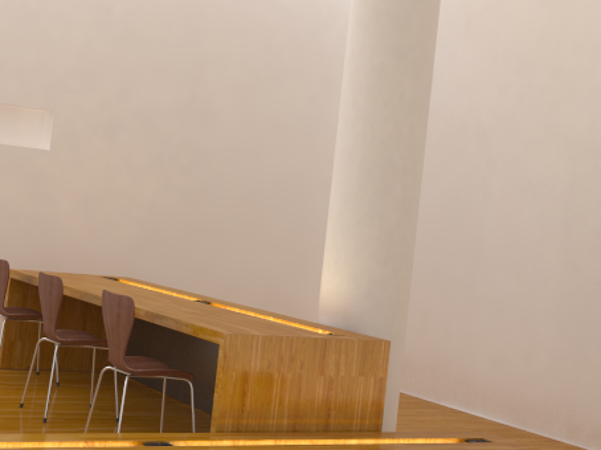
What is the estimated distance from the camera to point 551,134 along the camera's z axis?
6851 millimetres

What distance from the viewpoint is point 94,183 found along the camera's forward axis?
8097 millimetres

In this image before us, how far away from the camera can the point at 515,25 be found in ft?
23.8

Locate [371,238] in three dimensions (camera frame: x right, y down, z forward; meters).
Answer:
(0.33, 0.06, 5.40)

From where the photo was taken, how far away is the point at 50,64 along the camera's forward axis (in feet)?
26.0

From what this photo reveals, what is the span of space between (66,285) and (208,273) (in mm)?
2172

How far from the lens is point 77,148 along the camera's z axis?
804 cm

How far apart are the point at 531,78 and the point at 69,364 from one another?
133 inches

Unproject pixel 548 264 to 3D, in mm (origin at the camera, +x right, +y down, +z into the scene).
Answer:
(1450, 229, 6769)

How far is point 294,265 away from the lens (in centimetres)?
884

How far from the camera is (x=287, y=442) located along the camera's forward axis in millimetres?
4541

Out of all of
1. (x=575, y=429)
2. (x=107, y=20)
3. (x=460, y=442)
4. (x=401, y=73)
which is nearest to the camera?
(x=460, y=442)

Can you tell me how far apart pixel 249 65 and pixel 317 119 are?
676 mm

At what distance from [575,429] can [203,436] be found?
2.76 m

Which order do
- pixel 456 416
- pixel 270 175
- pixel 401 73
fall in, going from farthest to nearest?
pixel 270 175 → pixel 456 416 → pixel 401 73

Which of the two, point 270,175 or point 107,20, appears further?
point 270,175

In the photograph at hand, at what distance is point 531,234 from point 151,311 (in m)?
2.64

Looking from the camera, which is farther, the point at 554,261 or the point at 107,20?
the point at 107,20

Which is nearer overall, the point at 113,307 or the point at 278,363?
the point at 278,363

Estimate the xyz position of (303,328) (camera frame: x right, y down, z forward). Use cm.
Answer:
(2, 47, 531)

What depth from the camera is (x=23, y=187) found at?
7879mm

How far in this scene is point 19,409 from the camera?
601 cm

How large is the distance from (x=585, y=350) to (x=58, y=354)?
3.27 m
